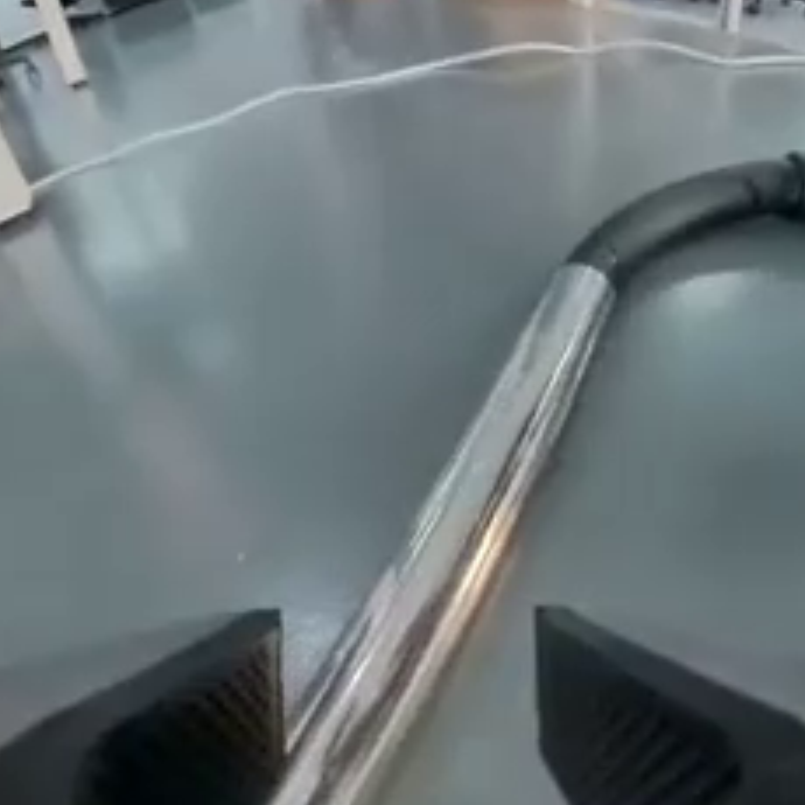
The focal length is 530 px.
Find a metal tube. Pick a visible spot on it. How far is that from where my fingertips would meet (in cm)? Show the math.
Where the fingertips would meet: at (450, 594), depth ≈ 11.0 cm
Metal tube: at (386, 666), depth ≈ 15.6 cm
Ahead = object depth − fingertip depth = 15.6 − 11.0 = 4.6 cm
Right of the fingertips ≈ -1.7 cm
Down from the fingertips ≈ 4.9 cm
Straight-line distance = √(ahead² + right² + down²) = √(4.6² + (-1.7)² + 4.9²) = 6.9 cm
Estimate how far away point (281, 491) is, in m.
0.22
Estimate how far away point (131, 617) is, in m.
0.18
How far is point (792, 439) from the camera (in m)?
0.20
